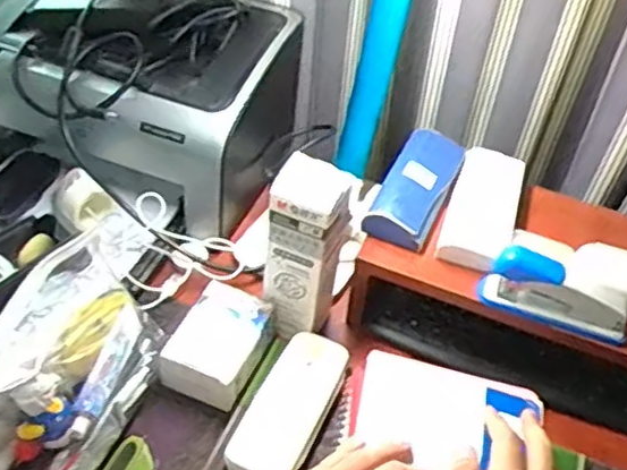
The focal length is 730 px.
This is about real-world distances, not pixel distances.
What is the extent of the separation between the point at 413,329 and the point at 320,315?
0.095 meters

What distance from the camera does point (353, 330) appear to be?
72.4 centimetres

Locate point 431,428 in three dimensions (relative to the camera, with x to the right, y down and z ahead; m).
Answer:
(0.092, 0.151, 0.566)

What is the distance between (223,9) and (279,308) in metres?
0.316

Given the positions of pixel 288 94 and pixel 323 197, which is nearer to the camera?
pixel 323 197

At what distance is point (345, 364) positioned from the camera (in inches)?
26.51

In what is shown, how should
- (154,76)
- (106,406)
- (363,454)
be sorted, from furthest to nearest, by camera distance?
1. (154,76)
2. (106,406)
3. (363,454)

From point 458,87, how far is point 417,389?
37.9 centimetres

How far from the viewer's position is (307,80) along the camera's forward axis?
0.898 metres

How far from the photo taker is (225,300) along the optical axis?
0.688 metres

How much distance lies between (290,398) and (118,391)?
14.9 centimetres

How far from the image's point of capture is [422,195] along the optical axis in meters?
0.729

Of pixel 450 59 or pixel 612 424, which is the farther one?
pixel 450 59

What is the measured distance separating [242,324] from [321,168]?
0.173 meters

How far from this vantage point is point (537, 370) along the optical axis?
0.731 m

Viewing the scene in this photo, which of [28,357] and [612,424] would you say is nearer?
[28,357]

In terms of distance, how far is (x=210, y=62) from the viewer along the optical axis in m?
0.765

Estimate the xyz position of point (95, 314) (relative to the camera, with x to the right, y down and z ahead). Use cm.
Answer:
(-18.4, 6.7, 61.2)

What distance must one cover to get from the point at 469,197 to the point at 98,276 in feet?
1.225

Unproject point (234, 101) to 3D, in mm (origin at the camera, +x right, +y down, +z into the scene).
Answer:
(-78, -132, 714)

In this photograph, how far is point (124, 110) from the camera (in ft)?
2.352

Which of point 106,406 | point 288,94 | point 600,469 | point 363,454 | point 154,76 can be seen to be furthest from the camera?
point 288,94

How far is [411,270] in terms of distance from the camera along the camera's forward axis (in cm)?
68.8
